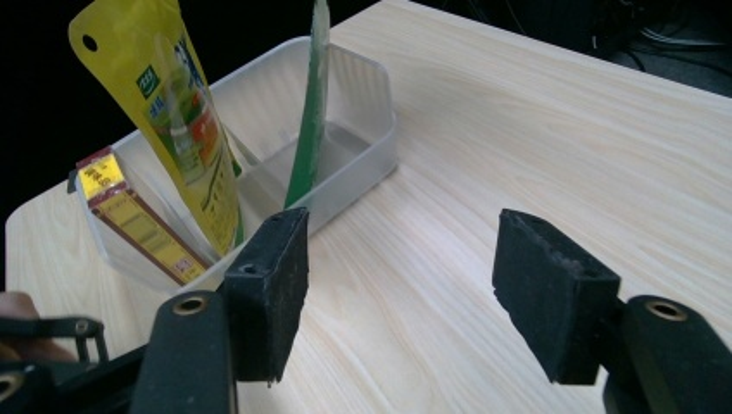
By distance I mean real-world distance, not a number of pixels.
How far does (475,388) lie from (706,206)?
20.7 cm

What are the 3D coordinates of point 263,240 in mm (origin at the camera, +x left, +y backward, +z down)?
(23, -84, 7)

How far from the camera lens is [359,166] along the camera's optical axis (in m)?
0.301

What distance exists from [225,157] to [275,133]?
0.359 feet

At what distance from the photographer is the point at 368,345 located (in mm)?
251

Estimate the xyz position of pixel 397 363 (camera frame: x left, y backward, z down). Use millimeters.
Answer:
(-21, -239, 100)

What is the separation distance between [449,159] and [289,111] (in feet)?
0.567

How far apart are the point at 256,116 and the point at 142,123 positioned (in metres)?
0.195

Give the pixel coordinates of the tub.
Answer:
(363,150)

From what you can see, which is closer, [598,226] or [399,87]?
[598,226]

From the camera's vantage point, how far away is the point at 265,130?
0.384 metres

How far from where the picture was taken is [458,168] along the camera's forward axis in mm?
333

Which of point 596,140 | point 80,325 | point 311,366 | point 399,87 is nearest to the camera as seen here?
point 80,325

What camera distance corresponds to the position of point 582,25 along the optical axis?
3.906ft

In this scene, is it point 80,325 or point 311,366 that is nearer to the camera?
point 80,325

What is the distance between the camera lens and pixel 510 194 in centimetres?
30.3

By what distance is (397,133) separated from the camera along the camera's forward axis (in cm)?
38.2

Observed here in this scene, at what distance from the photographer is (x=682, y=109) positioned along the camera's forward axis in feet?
1.046
